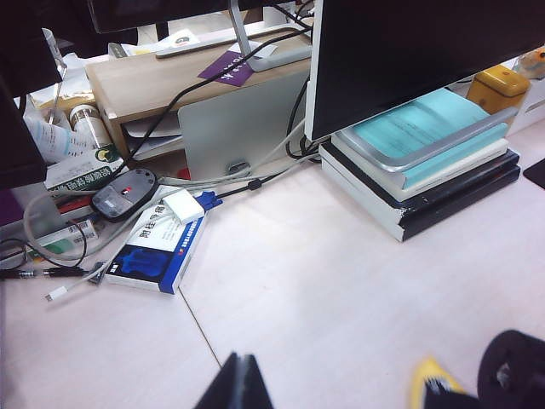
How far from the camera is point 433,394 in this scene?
333 millimetres

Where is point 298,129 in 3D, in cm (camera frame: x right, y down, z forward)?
(3.3, -13.5, 68.0)

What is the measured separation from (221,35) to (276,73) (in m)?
0.38

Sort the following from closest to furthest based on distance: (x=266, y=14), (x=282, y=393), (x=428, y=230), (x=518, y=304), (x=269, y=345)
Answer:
(x=282, y=393), (x=269, y=345), (x=518, y=304), (x=428, y=230), (x=266, y=14)

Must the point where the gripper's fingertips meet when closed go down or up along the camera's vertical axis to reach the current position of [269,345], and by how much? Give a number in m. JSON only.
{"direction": "down", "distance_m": 0.137}

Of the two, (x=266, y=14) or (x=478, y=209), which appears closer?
(x=478, y=209)

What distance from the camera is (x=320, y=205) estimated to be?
661 mm

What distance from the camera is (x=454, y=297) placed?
53.8 cm

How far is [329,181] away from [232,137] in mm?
194

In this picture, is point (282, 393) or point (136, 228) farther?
point (136, 228)

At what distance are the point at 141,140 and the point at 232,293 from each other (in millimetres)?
292

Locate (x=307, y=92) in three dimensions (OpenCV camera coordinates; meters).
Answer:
(0.033, -0.132, 0.453)

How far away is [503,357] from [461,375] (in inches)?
9.25

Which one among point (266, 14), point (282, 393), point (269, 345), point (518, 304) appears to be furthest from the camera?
point (266, 14)

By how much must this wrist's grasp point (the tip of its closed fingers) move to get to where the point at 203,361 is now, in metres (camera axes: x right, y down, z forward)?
(-0.084, 0.151, 0.374)

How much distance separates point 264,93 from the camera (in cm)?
63.2

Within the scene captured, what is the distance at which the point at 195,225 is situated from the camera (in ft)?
1.95

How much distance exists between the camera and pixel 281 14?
923 mm

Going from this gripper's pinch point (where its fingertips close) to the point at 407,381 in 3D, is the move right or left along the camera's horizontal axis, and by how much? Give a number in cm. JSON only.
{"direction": "right", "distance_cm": 15.9}

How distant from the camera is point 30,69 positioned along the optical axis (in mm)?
534

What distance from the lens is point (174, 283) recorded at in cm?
52.4

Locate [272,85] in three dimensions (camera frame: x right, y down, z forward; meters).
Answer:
(-0.011, -0.196, 0.632)

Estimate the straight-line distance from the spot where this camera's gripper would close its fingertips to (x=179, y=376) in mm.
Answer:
412

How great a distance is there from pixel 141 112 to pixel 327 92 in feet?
1.05

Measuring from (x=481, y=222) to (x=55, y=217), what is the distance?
66.2cm

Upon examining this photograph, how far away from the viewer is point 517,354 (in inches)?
9.82

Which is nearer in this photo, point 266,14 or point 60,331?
point 60,331
